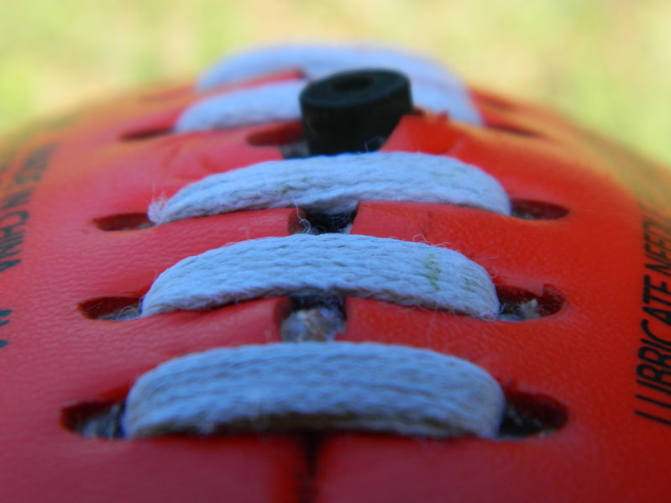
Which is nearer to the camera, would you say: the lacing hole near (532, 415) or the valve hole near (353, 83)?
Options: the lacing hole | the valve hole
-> the lacing hole
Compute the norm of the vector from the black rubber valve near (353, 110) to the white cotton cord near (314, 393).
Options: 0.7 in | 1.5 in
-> 1.5 in
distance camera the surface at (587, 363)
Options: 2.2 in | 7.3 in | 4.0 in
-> 4.0 in
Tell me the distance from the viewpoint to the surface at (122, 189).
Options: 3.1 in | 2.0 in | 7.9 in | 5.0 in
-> 5.0 in
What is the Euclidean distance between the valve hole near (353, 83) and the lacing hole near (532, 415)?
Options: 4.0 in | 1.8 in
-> 1.8 in
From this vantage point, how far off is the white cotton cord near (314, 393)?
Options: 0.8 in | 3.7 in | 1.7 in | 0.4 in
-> 3.7 in
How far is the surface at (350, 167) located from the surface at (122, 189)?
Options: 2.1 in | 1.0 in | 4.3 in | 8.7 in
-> 1.0 in
